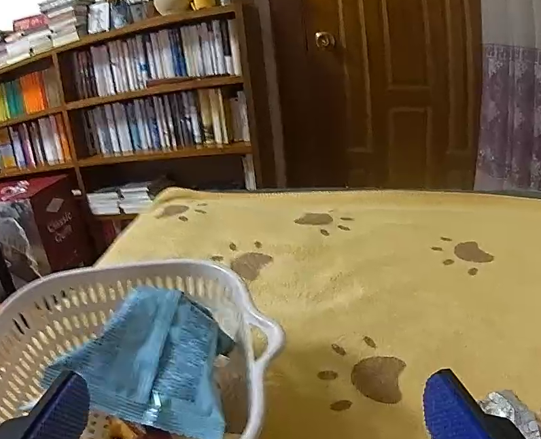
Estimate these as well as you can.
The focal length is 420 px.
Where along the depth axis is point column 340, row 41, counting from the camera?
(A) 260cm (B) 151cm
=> B
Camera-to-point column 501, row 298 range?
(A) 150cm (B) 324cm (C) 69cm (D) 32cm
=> D
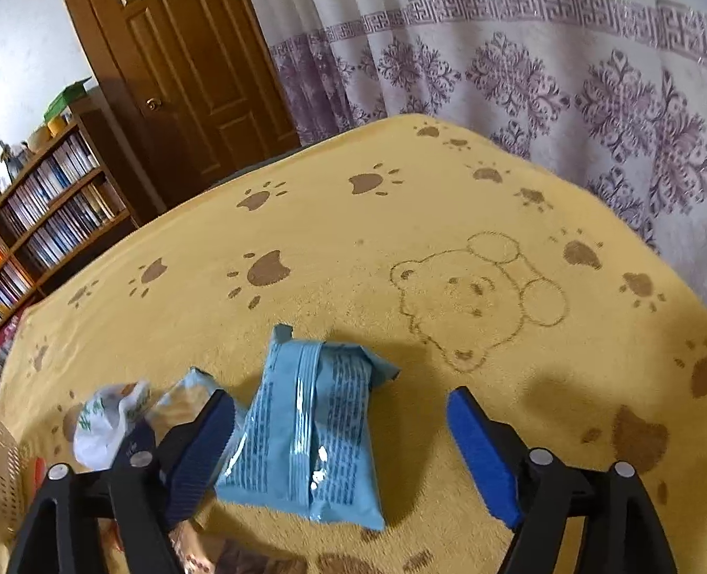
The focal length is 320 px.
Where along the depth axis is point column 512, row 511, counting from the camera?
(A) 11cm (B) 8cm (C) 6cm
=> C
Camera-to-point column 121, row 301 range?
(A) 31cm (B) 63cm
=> A
